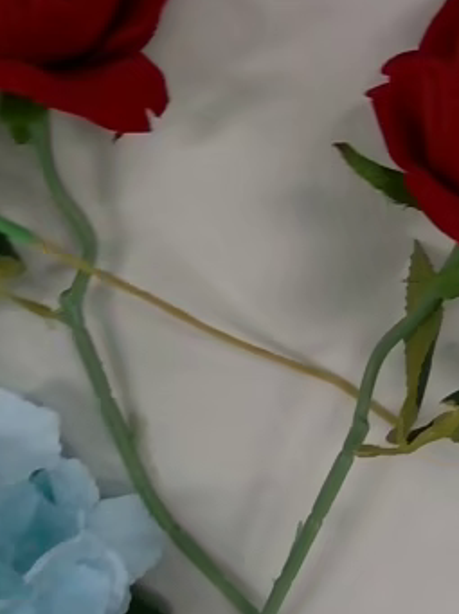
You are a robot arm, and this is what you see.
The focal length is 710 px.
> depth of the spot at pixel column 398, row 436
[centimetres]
24.2 centimetres
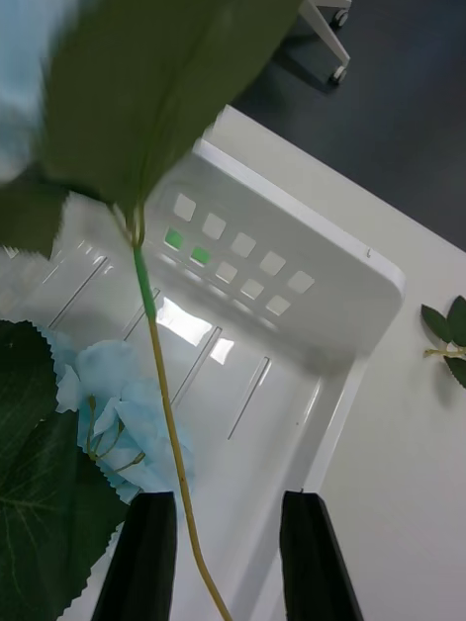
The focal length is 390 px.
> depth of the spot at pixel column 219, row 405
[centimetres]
30.2 centimetres
